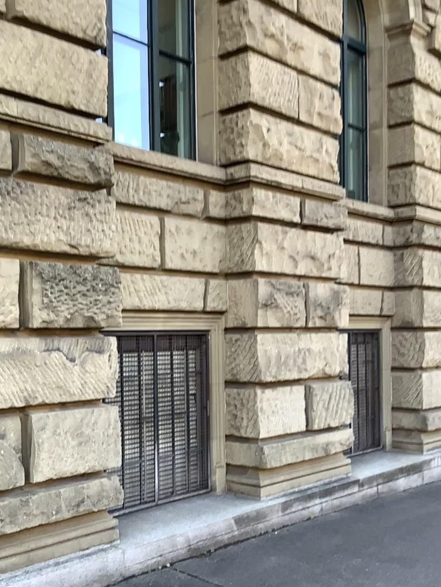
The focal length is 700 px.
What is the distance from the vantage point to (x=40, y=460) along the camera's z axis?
4.52m

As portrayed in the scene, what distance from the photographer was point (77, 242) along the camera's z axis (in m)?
4.87

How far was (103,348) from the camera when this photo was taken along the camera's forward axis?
16.2 ft

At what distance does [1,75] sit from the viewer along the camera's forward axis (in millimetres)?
4536

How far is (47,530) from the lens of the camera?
4495 mm

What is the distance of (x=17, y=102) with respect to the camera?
15.1ft

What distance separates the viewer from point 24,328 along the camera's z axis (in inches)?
176

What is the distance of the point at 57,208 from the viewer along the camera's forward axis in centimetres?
476

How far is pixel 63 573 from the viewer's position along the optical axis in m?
4.44
